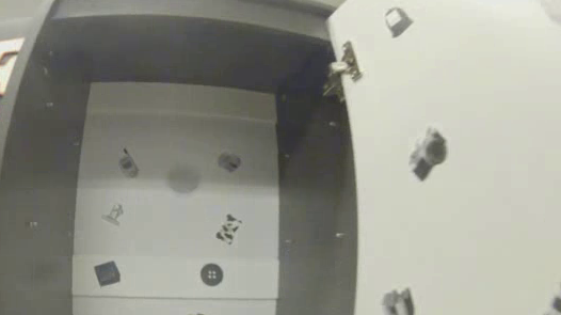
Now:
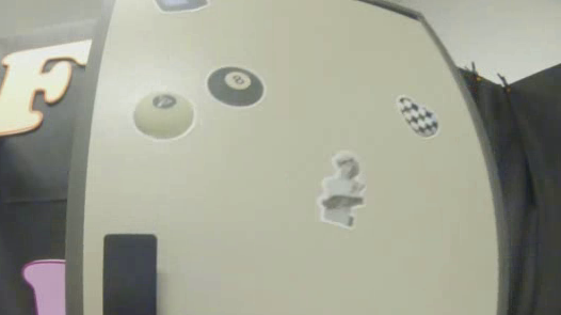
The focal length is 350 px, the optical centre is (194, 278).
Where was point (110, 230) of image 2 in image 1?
moved
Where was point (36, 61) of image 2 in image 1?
out of view
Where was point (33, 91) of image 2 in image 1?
out of view
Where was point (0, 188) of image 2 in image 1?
out of view
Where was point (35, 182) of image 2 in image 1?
out of view
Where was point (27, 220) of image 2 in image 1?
out of view
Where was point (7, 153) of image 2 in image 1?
out of view
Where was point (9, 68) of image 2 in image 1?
out of view
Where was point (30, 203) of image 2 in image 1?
out of view
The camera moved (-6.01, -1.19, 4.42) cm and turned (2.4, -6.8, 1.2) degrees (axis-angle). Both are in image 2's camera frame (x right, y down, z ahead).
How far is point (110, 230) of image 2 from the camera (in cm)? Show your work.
In image 1: it moved, so can't triangulate
Depth by eye ≈ 19.7 cm
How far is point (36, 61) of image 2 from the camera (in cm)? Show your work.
In image 1: out of view, so can't triangulate
Depth by eye ≈ 61.6 cm
